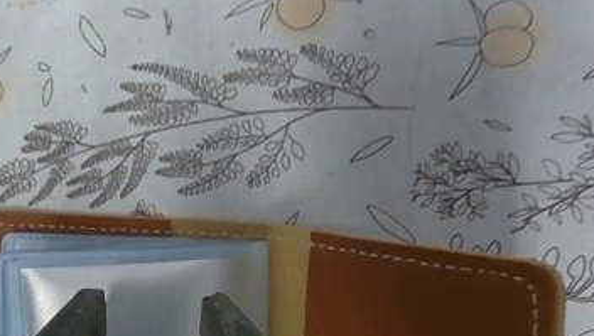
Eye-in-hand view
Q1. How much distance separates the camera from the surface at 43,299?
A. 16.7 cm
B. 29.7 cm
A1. A

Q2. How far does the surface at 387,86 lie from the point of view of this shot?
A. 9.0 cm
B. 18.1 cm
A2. B

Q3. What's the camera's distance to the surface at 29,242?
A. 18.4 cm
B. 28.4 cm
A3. A

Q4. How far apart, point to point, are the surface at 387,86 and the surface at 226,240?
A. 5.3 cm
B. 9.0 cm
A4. A

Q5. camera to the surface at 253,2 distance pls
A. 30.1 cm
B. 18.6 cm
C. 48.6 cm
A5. B

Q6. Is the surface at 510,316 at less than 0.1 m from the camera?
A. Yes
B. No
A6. B

